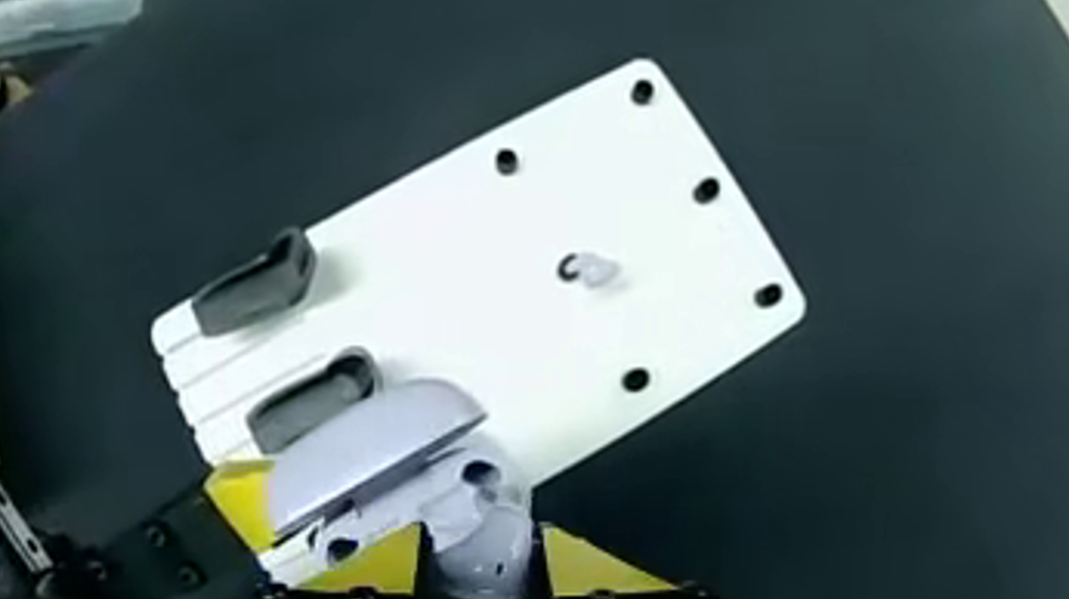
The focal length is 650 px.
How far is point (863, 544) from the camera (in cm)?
28.8
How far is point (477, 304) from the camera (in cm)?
30.4
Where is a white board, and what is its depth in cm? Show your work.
Position in the image: (443, 282)
Edges: (399, 183), (556, 471)
Apparent size = √((556 - 399)² + (471 - 183)²) = 328 px
Physical size ≈ 15.6 cm
Depth = focal length · physical size / apparent size = 650 · 15.6 / 328 = 30.9 cm
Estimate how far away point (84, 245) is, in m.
0.321
